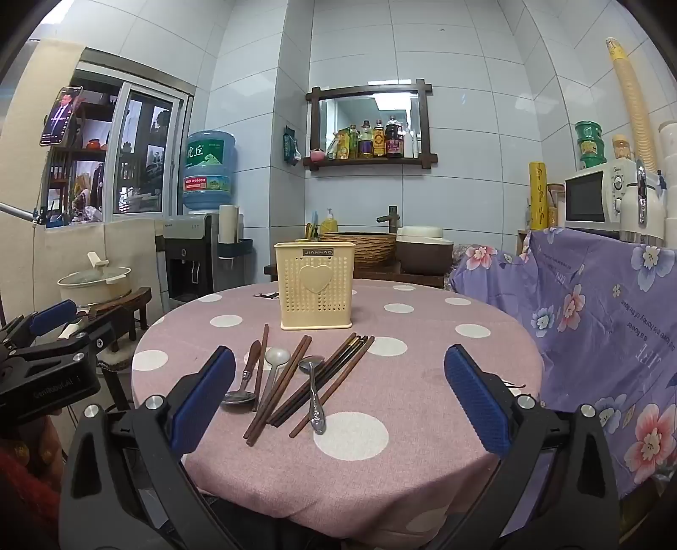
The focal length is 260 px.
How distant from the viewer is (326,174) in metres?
1.487

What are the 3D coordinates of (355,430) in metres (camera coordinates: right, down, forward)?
(0.015, 0.152, 0.218)

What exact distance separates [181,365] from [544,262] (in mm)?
1267

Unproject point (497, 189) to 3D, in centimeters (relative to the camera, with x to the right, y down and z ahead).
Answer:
(89.1, -46.9, 121.7)

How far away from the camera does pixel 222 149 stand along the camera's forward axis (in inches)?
40.73

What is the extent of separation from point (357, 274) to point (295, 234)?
58.3 centimetres

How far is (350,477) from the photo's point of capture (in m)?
0.160

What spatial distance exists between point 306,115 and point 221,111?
55.1cm

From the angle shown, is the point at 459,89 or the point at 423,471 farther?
the point at 459,89

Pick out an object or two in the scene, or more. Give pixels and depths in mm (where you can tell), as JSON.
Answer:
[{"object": "round table", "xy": [423, 478], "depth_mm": 151}, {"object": "brown handle", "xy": [243, 380], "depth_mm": 292}, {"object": "white microwave", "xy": [601, 199]}, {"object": "pot", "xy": [95, 277]}, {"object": "water dispenser", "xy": [197, 249]}, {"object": "big blue bottle", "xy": [210, 171], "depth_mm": 1020}]

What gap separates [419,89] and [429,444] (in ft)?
5.342

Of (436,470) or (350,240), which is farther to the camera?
(350,240)

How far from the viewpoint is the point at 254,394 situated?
257mm

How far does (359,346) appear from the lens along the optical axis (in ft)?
1.294

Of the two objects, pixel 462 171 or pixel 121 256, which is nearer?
pixel 121 256

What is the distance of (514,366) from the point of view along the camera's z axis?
0.984ft

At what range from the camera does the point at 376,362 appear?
35.3cm

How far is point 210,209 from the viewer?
1.091m
